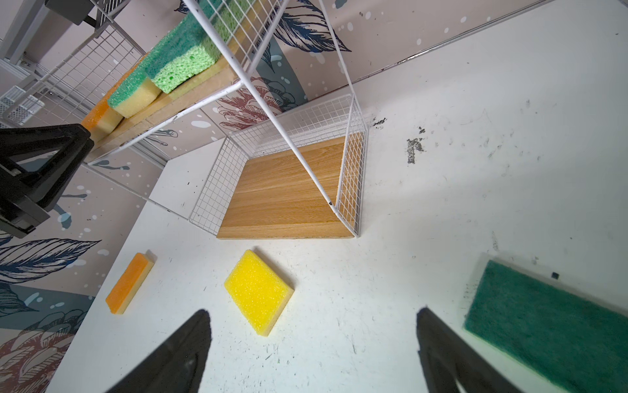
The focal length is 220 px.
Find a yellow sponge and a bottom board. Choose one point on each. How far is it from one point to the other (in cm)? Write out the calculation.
Yellow sponge: at (259, 289), depth ≈ 33.4 cm
Bottom board: at (285, 190), depth ≈ 41.8 cm
Difference across the image ≈ 14.3 cm
Depth difference = 41.8 − 33.4 = 8.4 cm
Straight-line distance = √(difference across the image² + depth difference²) = √(14.3² + 8.4²) = 16.6 cm
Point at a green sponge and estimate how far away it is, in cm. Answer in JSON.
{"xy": [550, 326], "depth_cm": 17.9}
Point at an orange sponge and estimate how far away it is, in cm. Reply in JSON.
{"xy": [130, 282], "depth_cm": 51.4}
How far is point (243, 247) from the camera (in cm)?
41.8
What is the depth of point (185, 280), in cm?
45.2
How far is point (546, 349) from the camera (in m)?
0.175
